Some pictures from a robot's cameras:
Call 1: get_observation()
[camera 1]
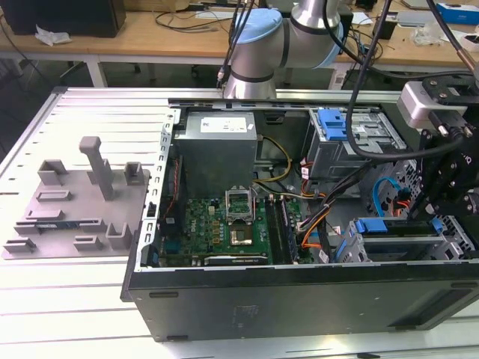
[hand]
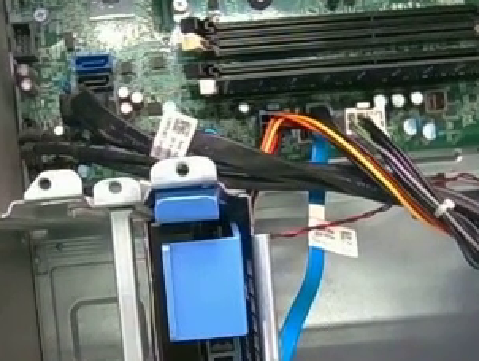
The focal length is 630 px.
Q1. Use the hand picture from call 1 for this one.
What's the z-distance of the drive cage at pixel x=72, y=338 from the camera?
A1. 30.9 cm

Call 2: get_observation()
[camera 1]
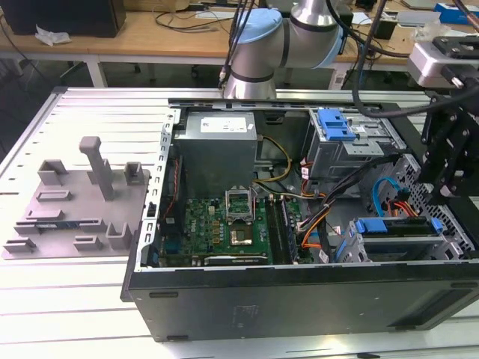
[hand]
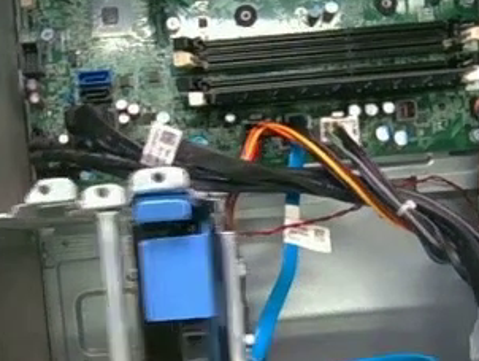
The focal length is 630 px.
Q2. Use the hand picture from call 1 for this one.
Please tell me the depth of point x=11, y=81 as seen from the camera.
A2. 29.6 cm

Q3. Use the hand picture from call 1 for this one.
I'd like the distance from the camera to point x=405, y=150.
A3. 31.6 cm

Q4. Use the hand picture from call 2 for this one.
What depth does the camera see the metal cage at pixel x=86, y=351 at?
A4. 34.1 cm

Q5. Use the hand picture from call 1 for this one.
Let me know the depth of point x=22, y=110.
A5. 30.0 cm

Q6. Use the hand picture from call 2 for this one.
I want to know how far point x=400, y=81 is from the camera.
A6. 33.6 cm

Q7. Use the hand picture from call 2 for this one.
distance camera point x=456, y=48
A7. 34.5 cm

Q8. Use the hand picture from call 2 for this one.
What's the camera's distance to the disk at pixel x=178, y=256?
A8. 19.7 cm

